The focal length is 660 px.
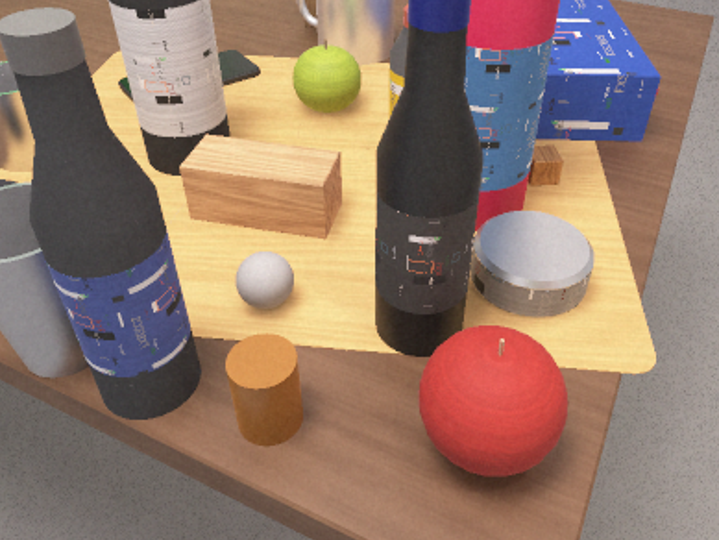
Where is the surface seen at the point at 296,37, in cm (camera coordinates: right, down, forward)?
(-7.8, -29.2, 81.7)

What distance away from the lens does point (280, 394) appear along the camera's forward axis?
364 mm

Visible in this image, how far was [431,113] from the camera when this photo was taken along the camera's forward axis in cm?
32.8

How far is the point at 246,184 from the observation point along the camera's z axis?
1.657 feet

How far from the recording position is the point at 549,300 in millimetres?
442

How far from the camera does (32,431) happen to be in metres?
1.241

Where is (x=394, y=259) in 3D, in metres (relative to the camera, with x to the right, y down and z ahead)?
(0.021, -0.006, 0.388)

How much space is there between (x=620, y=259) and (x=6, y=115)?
0.514 metres

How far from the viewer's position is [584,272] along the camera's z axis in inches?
17.49

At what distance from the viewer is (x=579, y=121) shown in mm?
615

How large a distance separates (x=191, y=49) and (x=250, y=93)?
187 mm

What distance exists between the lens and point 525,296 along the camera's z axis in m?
0.442

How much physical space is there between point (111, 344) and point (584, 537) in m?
0.948

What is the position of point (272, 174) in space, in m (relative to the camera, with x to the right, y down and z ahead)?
(-0.065, -0.072, 0.499)

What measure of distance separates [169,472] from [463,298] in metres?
0.911

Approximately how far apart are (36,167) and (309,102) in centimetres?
37.6

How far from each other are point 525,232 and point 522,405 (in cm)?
17.8

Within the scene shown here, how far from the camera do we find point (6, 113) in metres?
0.560
